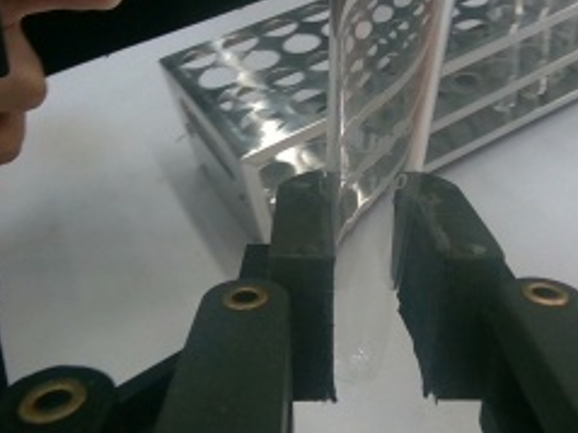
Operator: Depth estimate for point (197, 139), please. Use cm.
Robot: That's 27.9 cm.
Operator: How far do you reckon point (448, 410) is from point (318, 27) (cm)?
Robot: Approximately 19.5 cm.
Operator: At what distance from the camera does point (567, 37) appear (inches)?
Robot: Its depth is about 10.8 in.
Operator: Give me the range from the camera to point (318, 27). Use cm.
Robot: Looks like 27.5 cm.
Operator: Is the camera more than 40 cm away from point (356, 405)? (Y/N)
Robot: N
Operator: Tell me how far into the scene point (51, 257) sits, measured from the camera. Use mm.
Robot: I'd say 294 mm.
